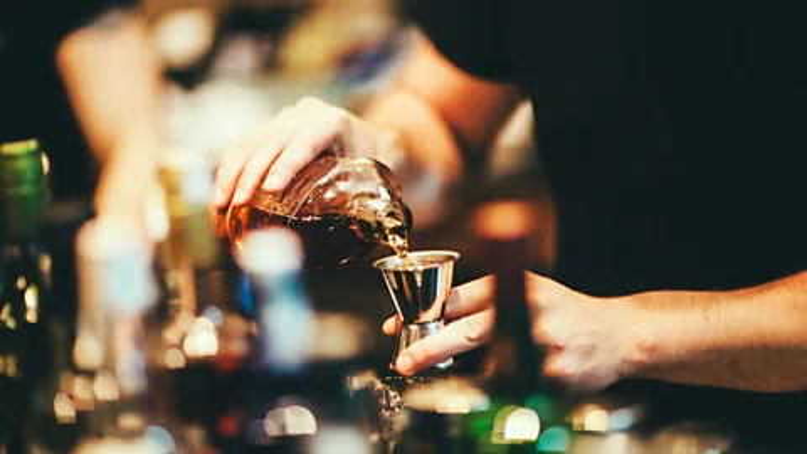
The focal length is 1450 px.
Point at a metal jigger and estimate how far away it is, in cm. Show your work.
Position in the image: (419, 293)
Edge pixels: (421, 251), (434, 365)
Apparent span = √((434 - 421)² + (365 - 251)²) = 115 px
Real span ≈ 7.5 cm
Distance from the camera = focal length · real span / apparent span = 1450 · 7.5 / 115 = 94.6 cm
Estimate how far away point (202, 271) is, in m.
1.22
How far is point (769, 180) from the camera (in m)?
1.29
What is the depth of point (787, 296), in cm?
118.0
